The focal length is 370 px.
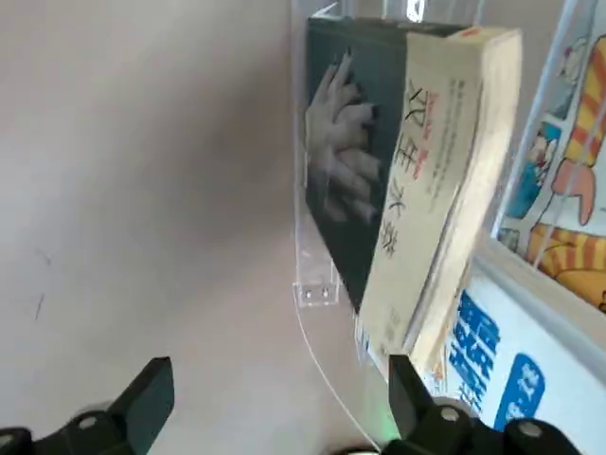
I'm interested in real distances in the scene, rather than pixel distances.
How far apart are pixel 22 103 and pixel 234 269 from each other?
240mm

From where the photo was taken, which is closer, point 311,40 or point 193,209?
point 311,40

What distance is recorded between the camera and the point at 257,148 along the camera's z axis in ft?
1.106

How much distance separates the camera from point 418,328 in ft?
0.548

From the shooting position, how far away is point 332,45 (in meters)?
0.236

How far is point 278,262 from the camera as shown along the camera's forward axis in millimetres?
408

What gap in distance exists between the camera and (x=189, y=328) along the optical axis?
0.451 metres

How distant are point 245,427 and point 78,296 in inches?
13.00

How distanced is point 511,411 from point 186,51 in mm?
319

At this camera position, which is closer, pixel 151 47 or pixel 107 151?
pixel 151 47

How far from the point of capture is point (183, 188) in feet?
1.154

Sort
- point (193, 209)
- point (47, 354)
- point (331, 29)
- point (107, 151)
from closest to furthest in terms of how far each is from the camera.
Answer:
point (331, 29)
point (107, 151)
point (193, 209)
point (47, 354)

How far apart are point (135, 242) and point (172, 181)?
0.083 m

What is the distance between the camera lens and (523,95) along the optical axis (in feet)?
0.874

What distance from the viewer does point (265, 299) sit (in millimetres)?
435

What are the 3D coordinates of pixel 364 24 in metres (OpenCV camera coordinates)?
(0.032, -0.110, 0.196)

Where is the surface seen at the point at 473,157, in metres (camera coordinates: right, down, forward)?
(0.058, -0.024, 0.125)
